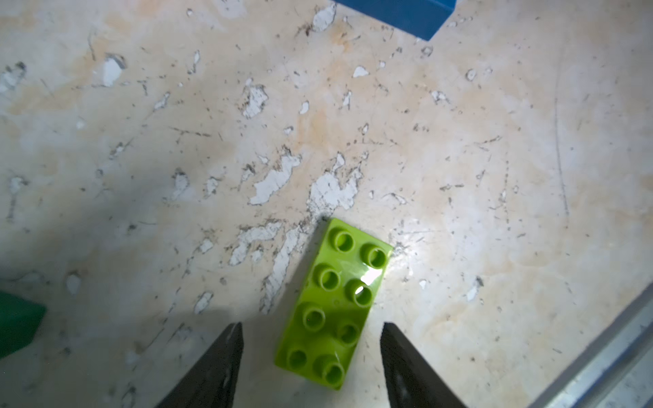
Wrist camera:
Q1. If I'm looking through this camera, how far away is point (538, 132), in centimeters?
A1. The camera is 13.0 cm from point (538, 132).

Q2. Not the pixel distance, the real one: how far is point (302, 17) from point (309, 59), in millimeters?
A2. It comes to 21 mm.

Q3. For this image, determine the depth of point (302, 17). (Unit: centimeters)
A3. 11.6 cm from the camera.

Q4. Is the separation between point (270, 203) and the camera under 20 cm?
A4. Yes

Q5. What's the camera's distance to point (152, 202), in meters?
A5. It's about 0.102 m away.

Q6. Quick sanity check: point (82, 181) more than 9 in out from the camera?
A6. No

